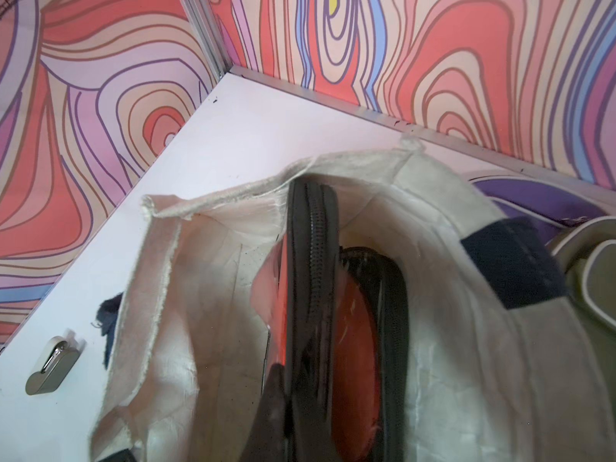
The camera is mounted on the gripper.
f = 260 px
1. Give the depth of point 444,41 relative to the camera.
33.5 centimetres
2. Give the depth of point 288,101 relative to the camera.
47.9 centimetres
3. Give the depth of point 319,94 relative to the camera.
48.8 centimetres
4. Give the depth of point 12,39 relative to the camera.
29.1 centimetres
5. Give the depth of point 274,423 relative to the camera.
6.6 centimetres
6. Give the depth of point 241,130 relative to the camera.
46.6 centimetres
